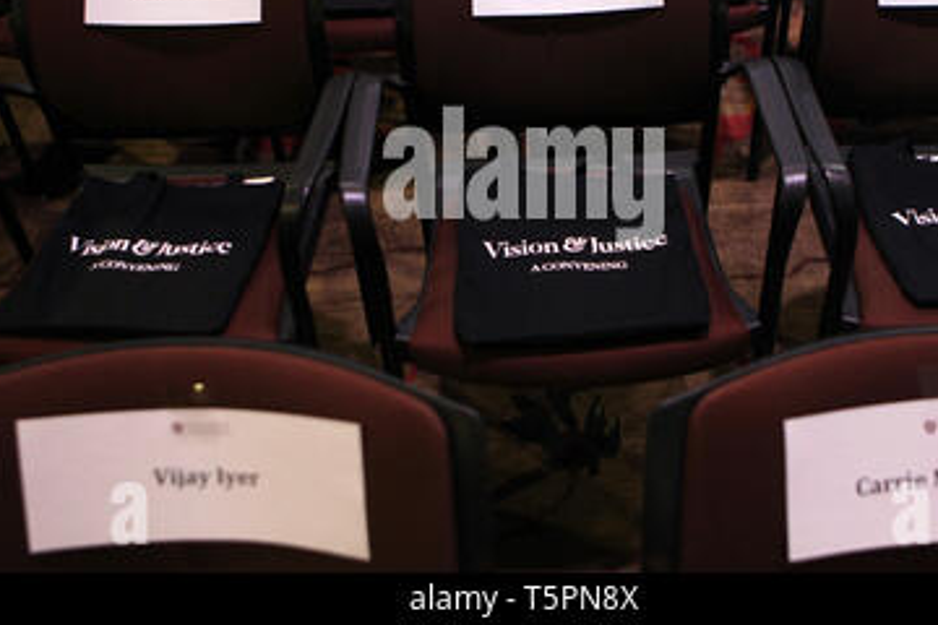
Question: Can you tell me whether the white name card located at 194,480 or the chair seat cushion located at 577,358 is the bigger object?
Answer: The chair seat cushion

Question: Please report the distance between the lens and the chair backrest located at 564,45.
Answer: Around 1.92 metres

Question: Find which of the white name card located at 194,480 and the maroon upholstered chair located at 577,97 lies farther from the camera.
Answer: The maroon upholstered chair

